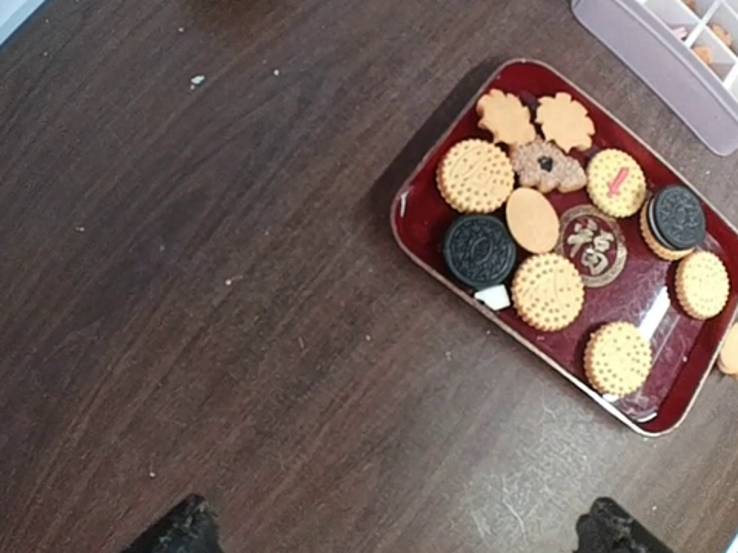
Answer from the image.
<question>Which side border of the image, left or right, has more space between it and the leaf-shaped cookie seen at column 505, row 115?</question>
<answer>left</answer>
<question>If the robot turned its wrist camera as little as possible so that the brown cookie seen at column 541, row 166 ended up dead centre, would it turn right or left?</question>
<answer>right</answer>
<question>If I poke the dark red tray seen at column 641, row 292 on its right side, will it slide toward the centre of the photo?</question>
<answer>yes</answer>
<question>Suppose the image is cut in two down the middle and only the right piece is saved. Is the dark red tray seen at column 641, row 292 in the saved piece?</question>
<answer>yes</answer>
